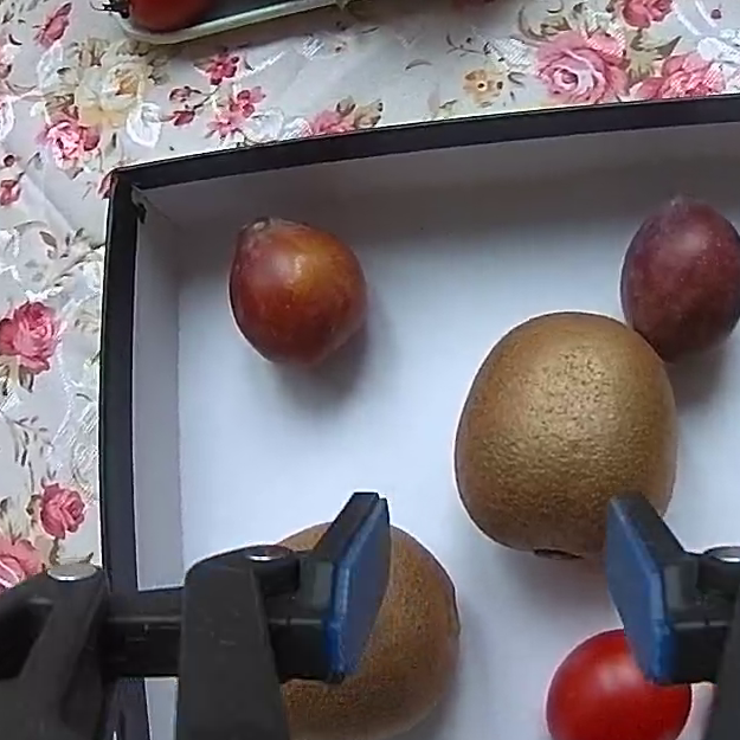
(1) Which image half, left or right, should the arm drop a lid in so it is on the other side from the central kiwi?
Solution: left
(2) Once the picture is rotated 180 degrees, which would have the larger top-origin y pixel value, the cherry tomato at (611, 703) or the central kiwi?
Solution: the central kiwi
